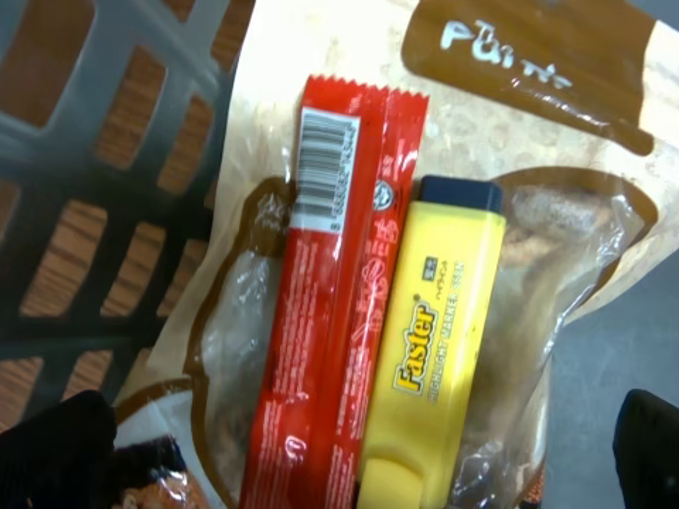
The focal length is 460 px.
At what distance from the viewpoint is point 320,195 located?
0.121 meters

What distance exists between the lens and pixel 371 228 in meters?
0.119

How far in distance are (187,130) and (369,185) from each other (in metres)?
0.051

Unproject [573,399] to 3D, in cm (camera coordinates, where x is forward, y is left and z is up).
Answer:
(15.1, -7.9, -4.9)

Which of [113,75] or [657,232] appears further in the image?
[657,232]

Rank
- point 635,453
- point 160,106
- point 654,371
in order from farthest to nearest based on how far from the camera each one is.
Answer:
point 654,371, point 160,106, point 635,453

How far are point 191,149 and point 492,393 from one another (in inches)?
4.11

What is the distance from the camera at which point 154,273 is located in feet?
0.425

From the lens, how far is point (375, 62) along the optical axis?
0.407ft

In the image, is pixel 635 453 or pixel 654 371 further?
pixel 654 371

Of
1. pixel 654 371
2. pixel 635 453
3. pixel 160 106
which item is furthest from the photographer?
pixel 654 371

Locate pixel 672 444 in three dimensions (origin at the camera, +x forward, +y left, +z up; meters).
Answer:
(0.074, -0.055, -0.031)

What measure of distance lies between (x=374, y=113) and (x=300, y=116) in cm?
2.0

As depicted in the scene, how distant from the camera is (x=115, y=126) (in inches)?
4.01

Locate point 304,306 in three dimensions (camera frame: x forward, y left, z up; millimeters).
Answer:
(120, 9, -13)

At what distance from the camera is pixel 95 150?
0.326 feet

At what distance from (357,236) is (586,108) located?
0.233ft

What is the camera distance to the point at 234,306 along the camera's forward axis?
13.1cm

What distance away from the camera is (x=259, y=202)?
131 mm

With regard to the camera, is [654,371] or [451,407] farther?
[654,371]

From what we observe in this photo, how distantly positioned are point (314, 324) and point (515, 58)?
0.291 ft

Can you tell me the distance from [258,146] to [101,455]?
85 millimetres

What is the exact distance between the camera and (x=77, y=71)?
0.294 ft
